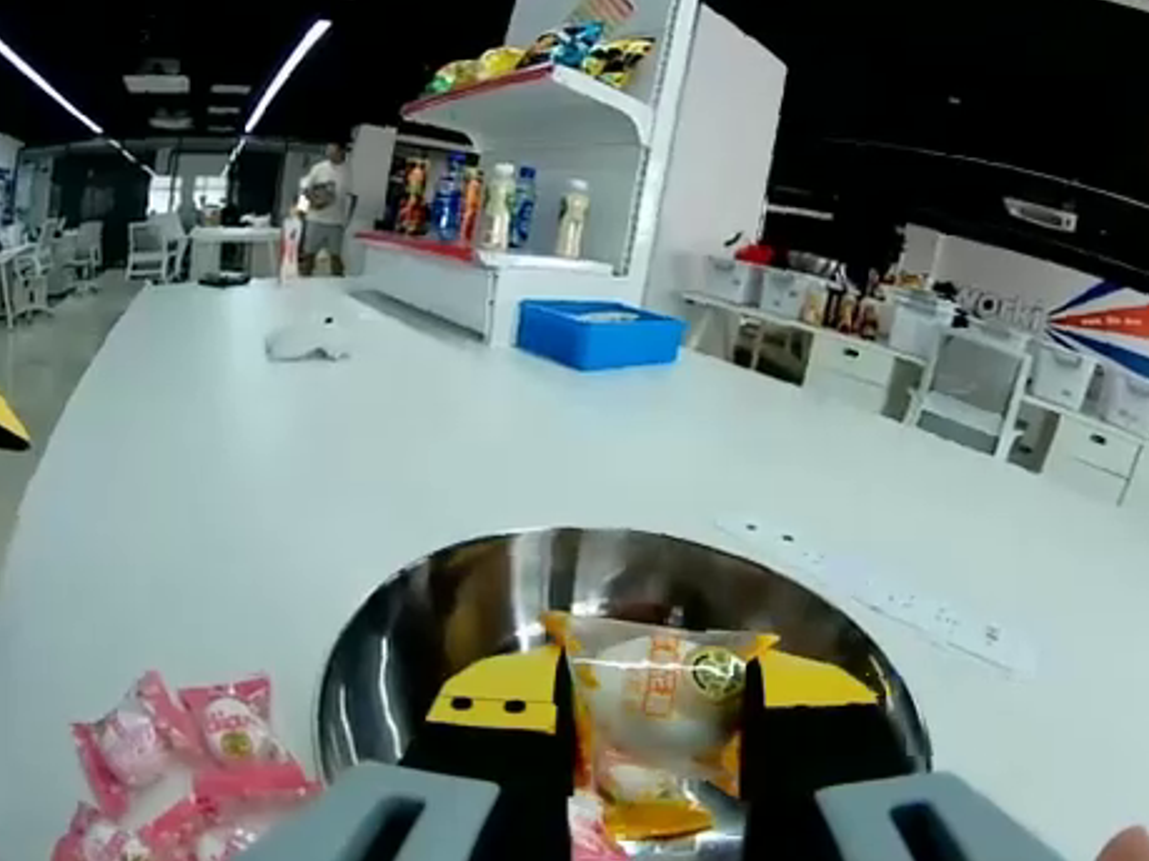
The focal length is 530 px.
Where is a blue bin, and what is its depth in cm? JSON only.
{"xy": [602, 331], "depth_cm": 86.5}
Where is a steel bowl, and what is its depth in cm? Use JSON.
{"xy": [414, 634], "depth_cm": 16.6}
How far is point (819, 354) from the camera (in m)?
2.308
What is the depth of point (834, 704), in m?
0.078
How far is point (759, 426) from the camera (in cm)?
73.5
